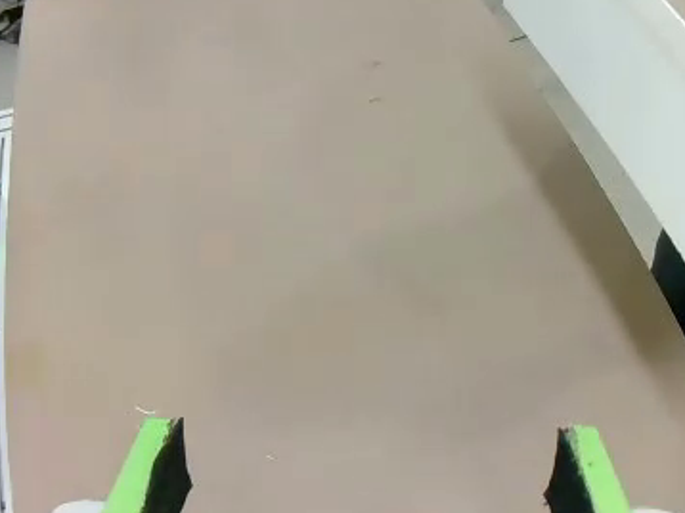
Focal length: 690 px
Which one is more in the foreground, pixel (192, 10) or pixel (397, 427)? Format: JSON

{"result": "pixel (397, 427)"}

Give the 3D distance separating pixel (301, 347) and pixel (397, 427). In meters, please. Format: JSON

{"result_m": 0.107}

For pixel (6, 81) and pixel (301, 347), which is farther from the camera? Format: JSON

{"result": "pixel (6, 81)"}

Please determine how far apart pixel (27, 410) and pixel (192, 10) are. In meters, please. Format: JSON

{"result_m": 0.545}

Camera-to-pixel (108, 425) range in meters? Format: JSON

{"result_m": 0.541}

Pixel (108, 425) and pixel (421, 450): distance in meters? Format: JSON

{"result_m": 0.259}

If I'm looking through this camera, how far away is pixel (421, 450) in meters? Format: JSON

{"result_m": 0.531}

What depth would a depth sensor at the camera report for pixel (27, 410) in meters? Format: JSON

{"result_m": 0.547}

